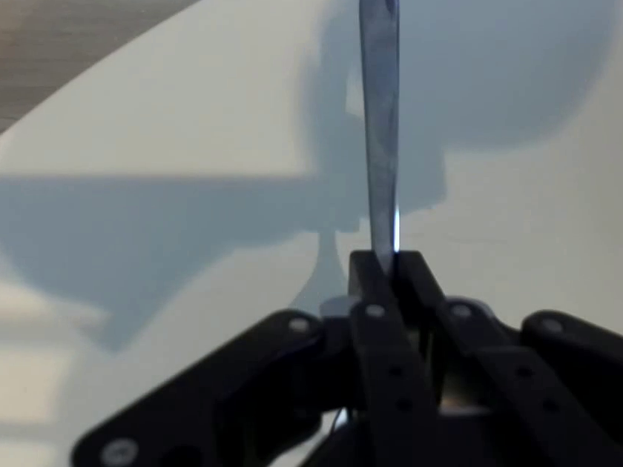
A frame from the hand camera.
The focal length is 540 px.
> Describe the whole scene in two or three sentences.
A black gripper reaches in from the bottom of the view and holds a long, thin metallic object that runs up past the top edge. Behind it is a pale surface with a curved edge, with bluish-grey shadows across it. A patch of brownish-grey surface shows in the top left corner.
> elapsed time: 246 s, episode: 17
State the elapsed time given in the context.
246 s
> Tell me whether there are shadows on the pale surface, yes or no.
Yes, there are shadows on it.
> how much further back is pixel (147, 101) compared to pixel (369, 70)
About 0.037 metres further away.
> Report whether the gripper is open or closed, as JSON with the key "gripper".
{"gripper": "closed"}
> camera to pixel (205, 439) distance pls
Close to 0.089 metres.
